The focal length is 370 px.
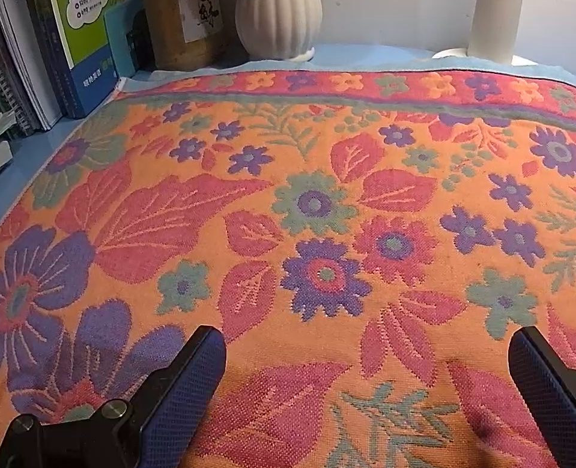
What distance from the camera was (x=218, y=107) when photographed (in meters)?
0.293

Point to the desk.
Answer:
(360, 58)

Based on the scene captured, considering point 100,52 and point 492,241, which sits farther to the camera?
point 100,52

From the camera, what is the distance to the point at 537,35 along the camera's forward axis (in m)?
0.330

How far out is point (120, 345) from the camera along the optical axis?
0.151 m

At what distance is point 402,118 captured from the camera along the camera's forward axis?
10.09 inches

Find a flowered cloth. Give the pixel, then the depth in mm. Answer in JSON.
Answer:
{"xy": [360, 224], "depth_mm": 188}

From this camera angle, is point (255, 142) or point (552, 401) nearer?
point (552, 401)

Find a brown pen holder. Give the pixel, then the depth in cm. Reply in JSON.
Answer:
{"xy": [182, 21], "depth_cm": 36.6}

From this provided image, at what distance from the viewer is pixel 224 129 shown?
26.9 centimetres

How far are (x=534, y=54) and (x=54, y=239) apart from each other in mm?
529

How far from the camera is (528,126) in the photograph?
230mm

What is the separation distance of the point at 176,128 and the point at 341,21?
0.265 meters

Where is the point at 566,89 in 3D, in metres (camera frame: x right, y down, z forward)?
(0.236, -0.129, 0.236)

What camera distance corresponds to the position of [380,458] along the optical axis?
10.9cm

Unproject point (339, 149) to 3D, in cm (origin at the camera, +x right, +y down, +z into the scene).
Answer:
(3.3, -5.5, 23.6)

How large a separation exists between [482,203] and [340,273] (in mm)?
94

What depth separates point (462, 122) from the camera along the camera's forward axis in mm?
246

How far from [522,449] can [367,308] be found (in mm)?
88

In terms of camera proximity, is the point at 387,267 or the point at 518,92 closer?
the point at 387,267
